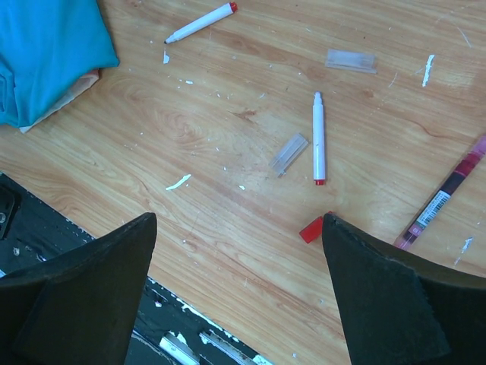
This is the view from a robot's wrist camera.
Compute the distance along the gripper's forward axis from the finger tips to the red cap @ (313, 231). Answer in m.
Close to 0.051m.
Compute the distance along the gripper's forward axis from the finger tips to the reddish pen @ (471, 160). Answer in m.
Close to 0.075m.
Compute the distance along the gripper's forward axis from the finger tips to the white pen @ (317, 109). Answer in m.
Close to 0.135m.
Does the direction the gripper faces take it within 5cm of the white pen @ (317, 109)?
No
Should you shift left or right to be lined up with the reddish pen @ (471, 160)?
The answer is right.
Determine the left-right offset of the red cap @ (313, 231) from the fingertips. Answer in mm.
Best guess: 69mm right.
